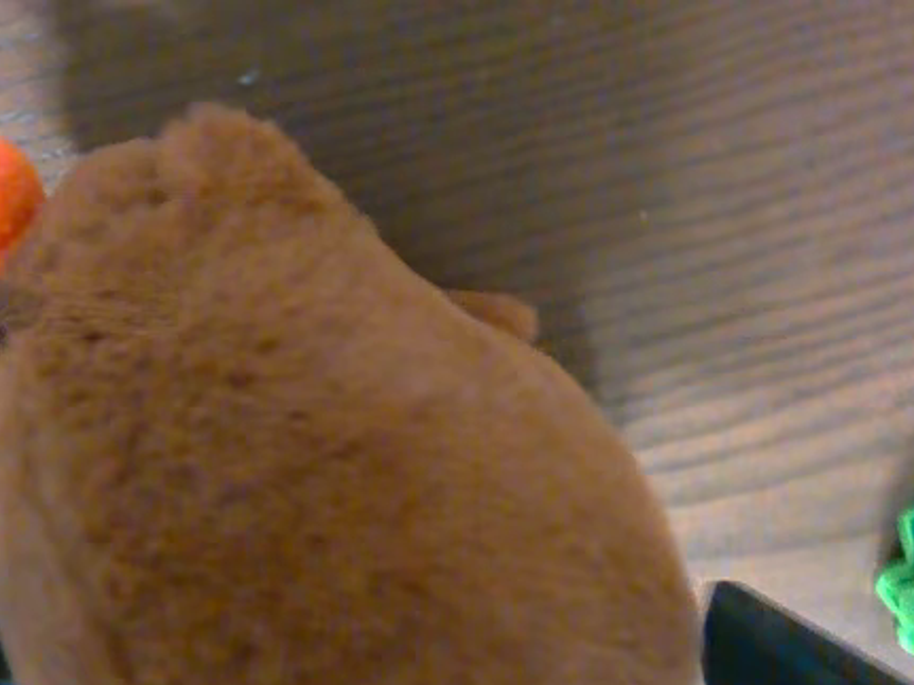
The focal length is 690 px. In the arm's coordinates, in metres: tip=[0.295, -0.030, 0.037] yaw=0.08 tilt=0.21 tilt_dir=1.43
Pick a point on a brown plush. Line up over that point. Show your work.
Brown plush: pixel (300, 495)
Where the gripper would land: (374, 631)
Gap right in the image ≈ -0.008 m
Gap up in the image ≈ 0.027 m
Image right, in the arm's axes = (cos(yaw), sin(yaw)) = (cos(0.08), sin(0.08)) = (0.997, 0.080)
Image up, in the arm's axes = (-sin(yaw), cos(yaw)) = (-0.080, 0.997)
Move = gap right × image right + gap up × image up = -0.008 × (0.997, 0.080) + 0.027 × (-0.080, 0.997) = (-0.010, 0.026) m
Target = tip + move = (0.295, -0.030) + (-0.010, 0.026) = (0.285, -0.004) m
Distance to move = √((-0.010)² + 0.026²) = 0.028 m
Lined up to begin with (within 0.02 m)? 0.028 ≥ 0.02, so no
